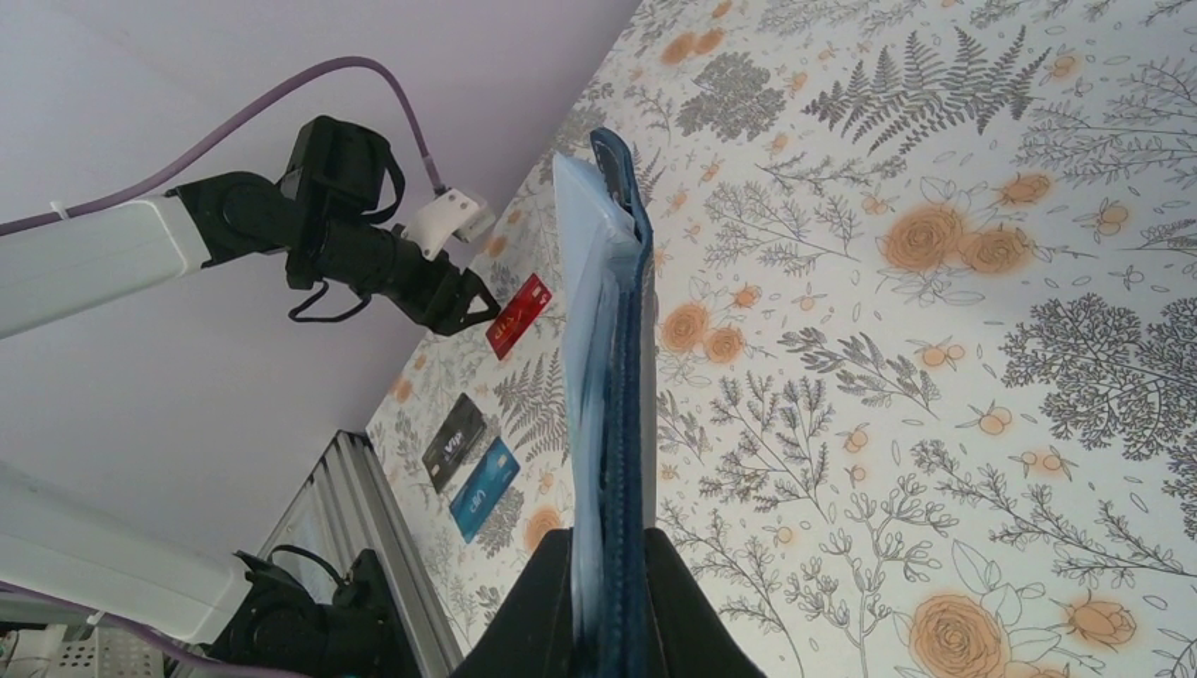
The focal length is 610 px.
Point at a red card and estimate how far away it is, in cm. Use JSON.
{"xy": [534, 295], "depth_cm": 61.3}
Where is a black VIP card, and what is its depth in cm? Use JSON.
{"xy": [463, 427], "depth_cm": 60.7}
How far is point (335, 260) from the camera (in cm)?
49.5
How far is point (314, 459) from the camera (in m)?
0.78
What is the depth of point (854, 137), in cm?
42.6
